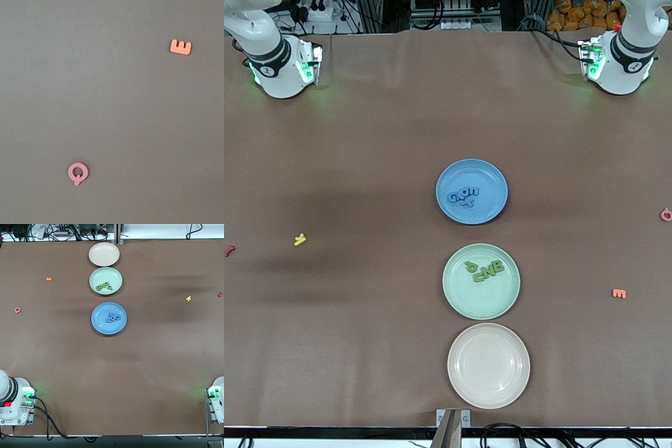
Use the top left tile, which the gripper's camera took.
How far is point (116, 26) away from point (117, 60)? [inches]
Around 2.1 in

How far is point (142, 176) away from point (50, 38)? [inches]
Around 10.8 in

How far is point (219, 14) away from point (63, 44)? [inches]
Around 10.2 in

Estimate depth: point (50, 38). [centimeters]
Around 64.1 cm

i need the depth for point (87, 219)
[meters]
Around 0.654 m

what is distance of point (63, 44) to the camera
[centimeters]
Around 63.9 cm

